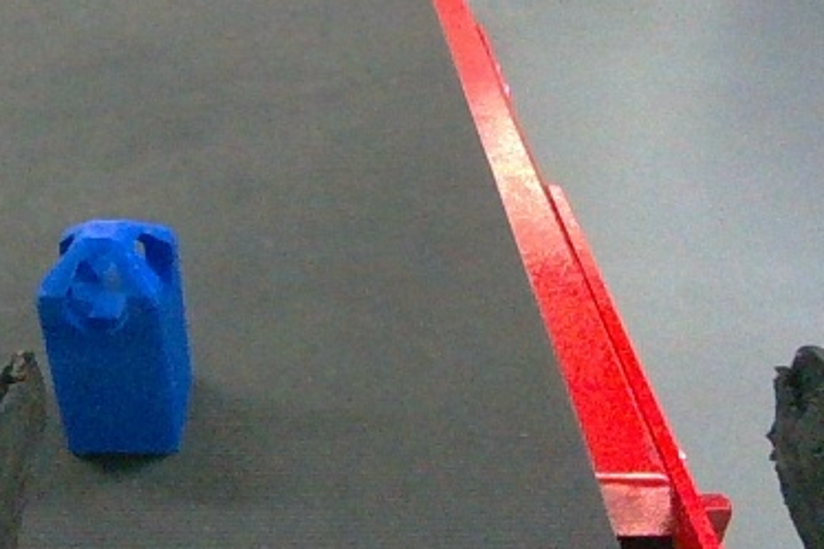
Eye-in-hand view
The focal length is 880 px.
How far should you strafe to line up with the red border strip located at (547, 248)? 4.4in to the right
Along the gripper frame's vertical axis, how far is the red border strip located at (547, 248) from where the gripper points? 8.6in down
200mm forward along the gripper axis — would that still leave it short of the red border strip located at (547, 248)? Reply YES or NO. YES
